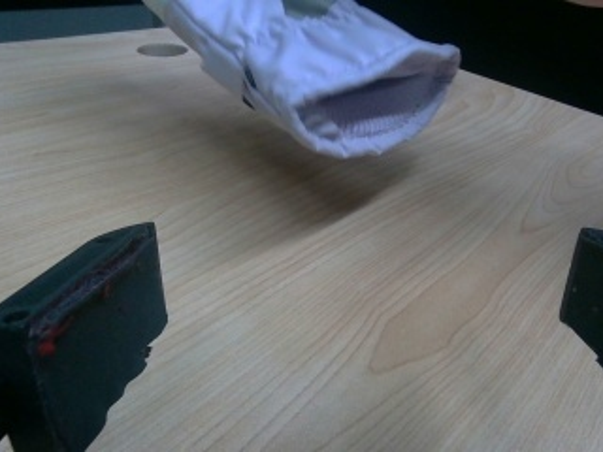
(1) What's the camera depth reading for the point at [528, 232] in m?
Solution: 0.213 m.
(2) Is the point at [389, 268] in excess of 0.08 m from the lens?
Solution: Yep.
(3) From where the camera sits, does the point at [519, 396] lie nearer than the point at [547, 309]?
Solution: Yep.
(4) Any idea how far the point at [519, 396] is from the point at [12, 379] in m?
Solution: 0.145 m.
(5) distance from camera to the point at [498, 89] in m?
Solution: 0.399 m.
